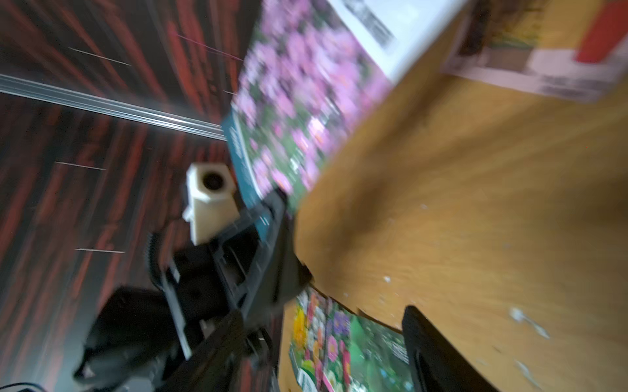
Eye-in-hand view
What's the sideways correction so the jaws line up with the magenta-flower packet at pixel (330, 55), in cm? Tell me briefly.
From here, 0.6cm to the right.
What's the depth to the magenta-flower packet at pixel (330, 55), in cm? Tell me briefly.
About 11.8cm from the camera.
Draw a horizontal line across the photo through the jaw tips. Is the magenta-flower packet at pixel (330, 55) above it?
Yes.
